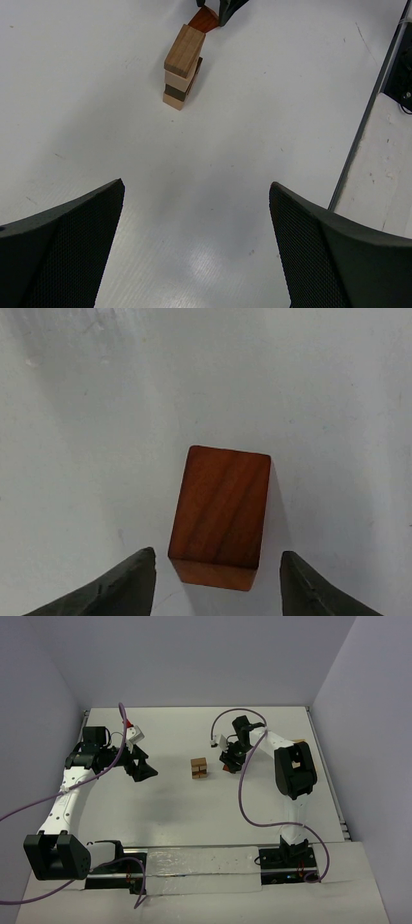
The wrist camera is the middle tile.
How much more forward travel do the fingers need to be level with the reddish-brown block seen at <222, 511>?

0.6 centimeters.

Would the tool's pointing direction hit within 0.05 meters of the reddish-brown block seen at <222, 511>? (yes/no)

Yes.

